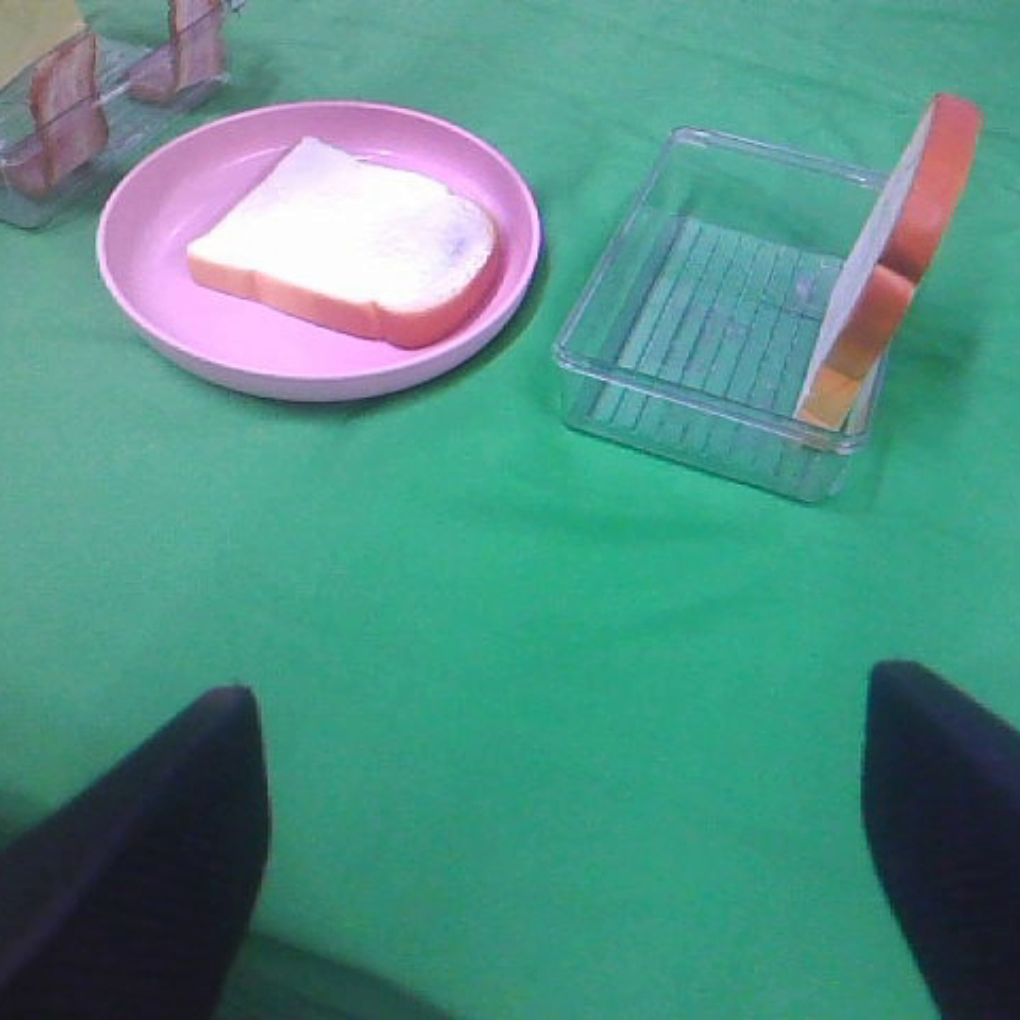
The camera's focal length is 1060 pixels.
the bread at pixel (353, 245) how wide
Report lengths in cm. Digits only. 13.1
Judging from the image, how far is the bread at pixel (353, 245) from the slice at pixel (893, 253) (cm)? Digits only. 24.3
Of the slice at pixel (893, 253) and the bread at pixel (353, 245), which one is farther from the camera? bread
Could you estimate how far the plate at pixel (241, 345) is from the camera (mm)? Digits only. 488
